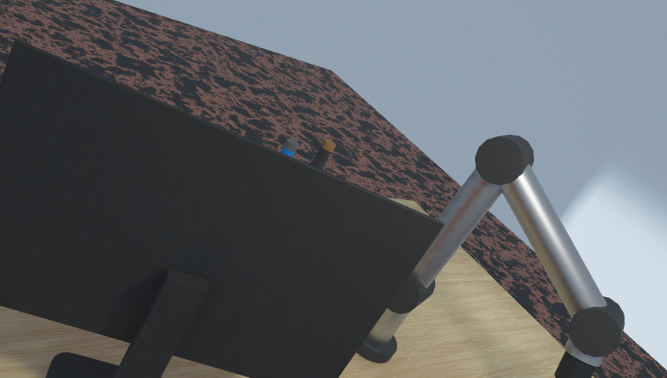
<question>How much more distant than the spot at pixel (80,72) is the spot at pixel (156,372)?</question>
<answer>0.186 metres</answer>
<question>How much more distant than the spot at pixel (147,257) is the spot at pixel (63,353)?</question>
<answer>0.155 metres</answer>
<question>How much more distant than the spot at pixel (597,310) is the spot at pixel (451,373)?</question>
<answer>0.332 metres</answer>
